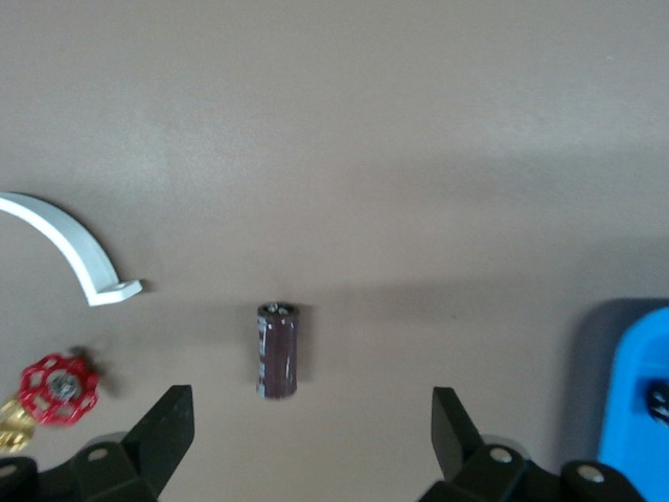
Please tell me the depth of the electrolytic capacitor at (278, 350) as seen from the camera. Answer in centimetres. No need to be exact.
About 27 cm
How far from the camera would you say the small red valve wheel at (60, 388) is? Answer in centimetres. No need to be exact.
About 28 cm
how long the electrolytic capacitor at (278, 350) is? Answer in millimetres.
About 66 mm
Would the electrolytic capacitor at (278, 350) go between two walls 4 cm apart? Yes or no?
Yes
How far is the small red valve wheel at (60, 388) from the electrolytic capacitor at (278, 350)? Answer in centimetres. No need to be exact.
About 15 cm
